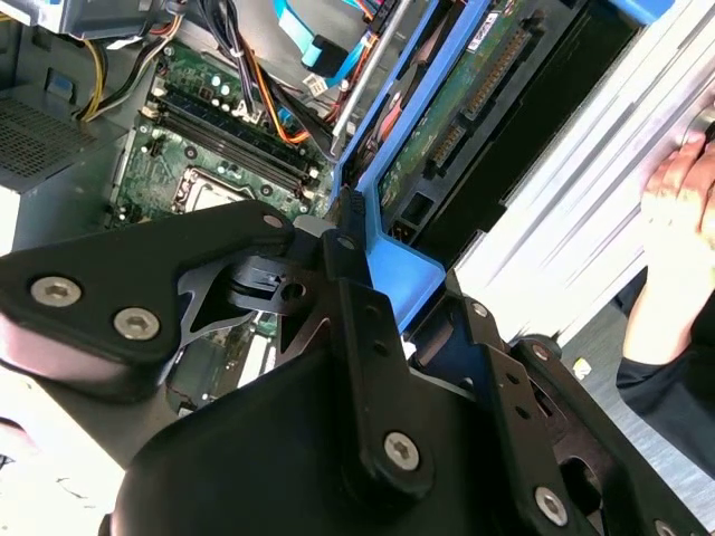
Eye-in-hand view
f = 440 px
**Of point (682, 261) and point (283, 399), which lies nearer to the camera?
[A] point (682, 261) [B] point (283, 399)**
[B]

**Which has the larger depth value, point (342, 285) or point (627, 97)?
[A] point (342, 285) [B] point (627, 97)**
[B]

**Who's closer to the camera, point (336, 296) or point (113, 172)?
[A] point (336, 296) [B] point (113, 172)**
[A]

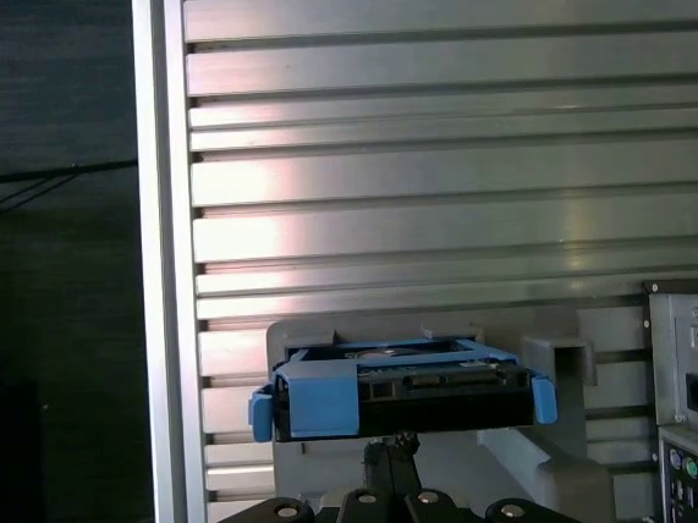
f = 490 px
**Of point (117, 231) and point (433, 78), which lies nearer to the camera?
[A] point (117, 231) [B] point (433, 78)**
[B]

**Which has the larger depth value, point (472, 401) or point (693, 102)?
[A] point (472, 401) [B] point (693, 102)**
[B]

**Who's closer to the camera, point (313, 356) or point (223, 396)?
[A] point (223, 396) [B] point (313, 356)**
[B]

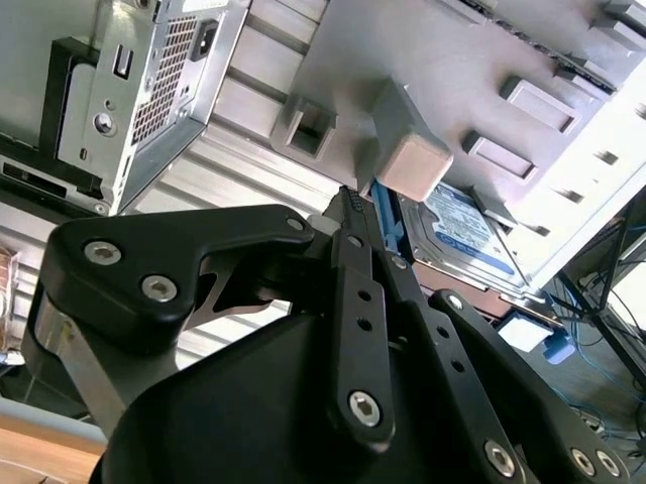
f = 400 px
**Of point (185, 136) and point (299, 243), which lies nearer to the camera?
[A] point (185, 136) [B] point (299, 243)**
[B]

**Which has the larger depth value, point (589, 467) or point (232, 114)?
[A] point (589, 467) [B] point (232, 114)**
[B]

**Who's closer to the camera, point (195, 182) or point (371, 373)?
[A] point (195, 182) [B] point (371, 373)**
[B]

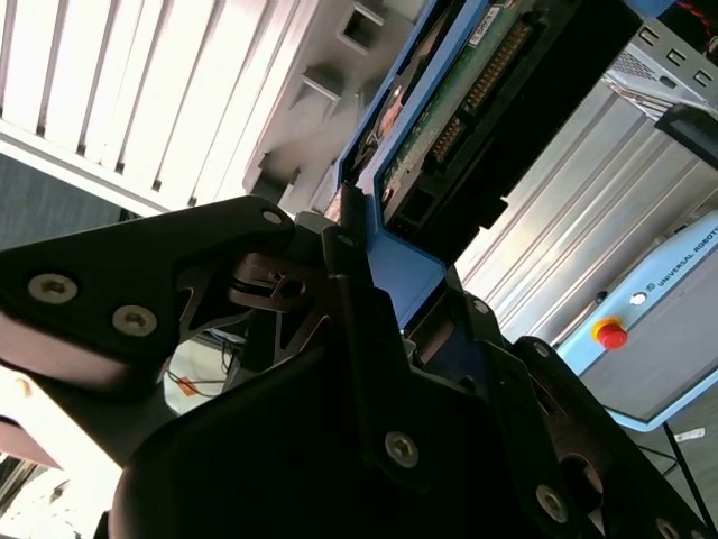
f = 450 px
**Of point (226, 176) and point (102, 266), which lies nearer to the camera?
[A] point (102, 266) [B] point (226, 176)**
[A]

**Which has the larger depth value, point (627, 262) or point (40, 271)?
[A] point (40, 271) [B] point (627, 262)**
[B]

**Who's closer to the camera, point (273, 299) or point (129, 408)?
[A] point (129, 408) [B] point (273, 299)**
[A]

